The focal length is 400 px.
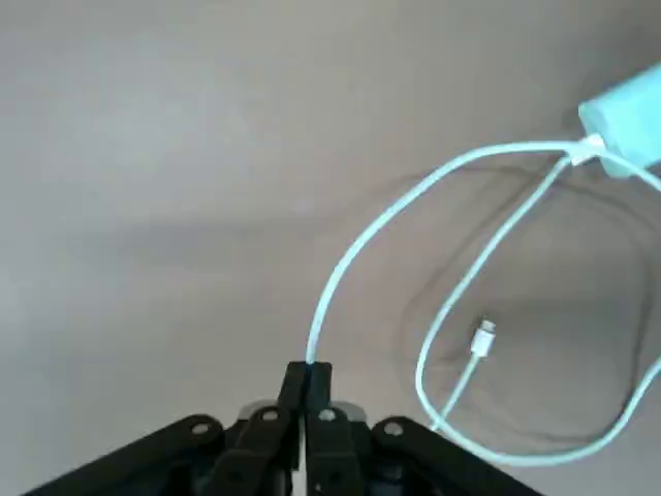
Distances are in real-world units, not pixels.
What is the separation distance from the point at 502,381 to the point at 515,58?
0.20 m

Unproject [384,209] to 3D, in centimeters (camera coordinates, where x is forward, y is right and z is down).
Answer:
(25.2, 3.3, -2.8)

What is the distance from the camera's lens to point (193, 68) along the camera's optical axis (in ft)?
0.83

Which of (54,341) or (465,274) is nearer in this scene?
(465,274)

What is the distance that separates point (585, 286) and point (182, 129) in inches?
10.74

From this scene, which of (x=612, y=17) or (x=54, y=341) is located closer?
(x=612, y=17)

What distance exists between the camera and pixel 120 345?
0.32 m

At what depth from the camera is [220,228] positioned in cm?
27.7

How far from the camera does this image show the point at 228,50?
0.25 m

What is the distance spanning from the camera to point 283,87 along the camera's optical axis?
24.6cm

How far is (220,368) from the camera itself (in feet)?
1.00

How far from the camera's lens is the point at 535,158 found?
22.7 centimetres

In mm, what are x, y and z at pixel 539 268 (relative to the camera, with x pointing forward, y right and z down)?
(242, 126, 9)

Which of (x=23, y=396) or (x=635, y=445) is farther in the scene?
(x=23, y=396)

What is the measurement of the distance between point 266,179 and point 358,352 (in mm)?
133

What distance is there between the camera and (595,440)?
0.853 ft

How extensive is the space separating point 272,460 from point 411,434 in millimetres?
34

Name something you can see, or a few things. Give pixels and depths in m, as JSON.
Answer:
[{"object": "small white connector", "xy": [483, 338], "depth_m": 0.255}]
